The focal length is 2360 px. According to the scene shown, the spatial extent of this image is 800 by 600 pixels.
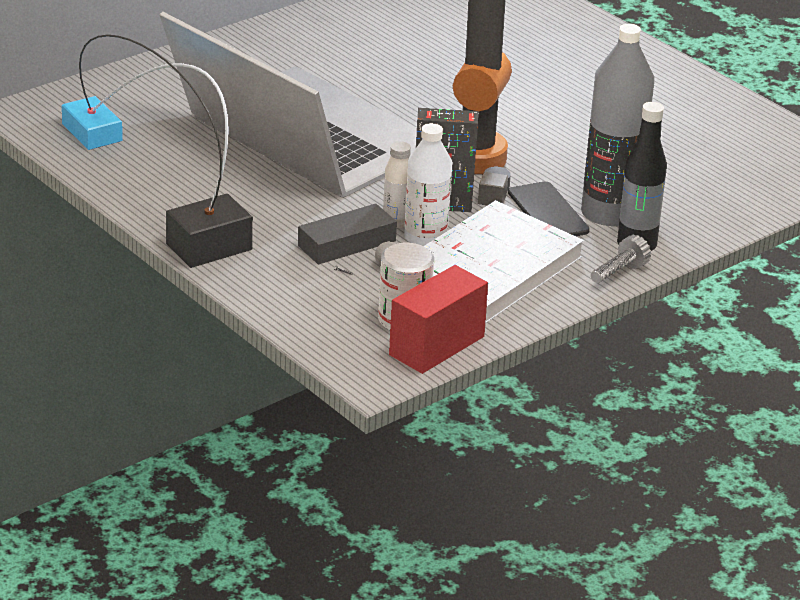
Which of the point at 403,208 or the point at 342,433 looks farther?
the point at 342,433

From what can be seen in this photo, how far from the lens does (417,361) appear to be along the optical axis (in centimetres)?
322.1

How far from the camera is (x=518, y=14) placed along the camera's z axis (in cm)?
413.7

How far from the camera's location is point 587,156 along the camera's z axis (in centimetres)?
354.1

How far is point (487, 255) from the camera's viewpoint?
3.428 metres

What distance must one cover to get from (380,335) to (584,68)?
2.888 feet

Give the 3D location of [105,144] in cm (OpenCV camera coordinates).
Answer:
(-46.0, -24.3, 369.3)

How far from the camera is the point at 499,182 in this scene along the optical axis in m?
3.585

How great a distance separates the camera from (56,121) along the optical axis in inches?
147.74

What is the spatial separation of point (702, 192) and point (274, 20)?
86.1 centimetres

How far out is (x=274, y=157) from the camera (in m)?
3.672

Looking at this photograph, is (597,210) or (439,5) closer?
(597,210)

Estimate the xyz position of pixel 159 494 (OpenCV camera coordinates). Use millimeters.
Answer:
(-442, 357, 4341)

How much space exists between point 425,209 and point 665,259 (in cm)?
36.5

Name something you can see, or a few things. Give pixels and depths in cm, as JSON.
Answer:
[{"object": "bottle", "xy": [615, 125], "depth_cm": 347.1}]

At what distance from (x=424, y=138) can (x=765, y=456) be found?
54.88 inches

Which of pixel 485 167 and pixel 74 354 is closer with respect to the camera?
pixel 485 167

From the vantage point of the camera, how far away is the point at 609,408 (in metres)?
4.627
